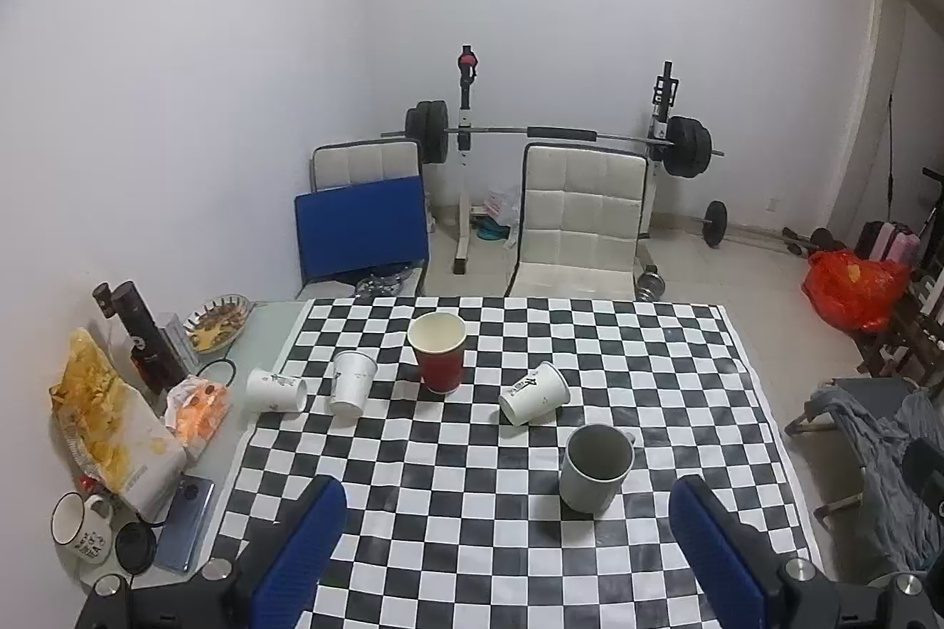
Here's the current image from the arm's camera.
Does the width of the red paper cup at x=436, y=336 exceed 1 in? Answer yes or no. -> yes
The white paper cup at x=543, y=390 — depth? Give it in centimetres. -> Roughly 61.8 cm.
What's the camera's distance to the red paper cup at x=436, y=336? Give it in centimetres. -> 62.4 cm, roughly.
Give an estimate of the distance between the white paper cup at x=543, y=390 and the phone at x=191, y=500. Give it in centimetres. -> 56.3 cm or so.
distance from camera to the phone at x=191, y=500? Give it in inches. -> 20.0 in from the camera.
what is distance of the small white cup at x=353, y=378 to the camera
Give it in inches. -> 24.7 in.
